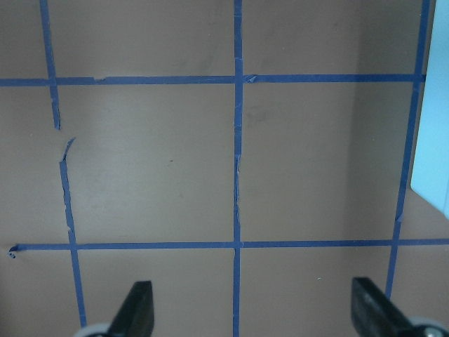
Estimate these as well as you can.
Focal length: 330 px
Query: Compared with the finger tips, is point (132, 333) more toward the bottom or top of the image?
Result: bottom
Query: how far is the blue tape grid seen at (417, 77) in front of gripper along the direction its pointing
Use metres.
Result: approximately 0.290 metres
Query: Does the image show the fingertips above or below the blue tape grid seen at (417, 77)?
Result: below
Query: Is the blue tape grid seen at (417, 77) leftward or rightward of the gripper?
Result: right
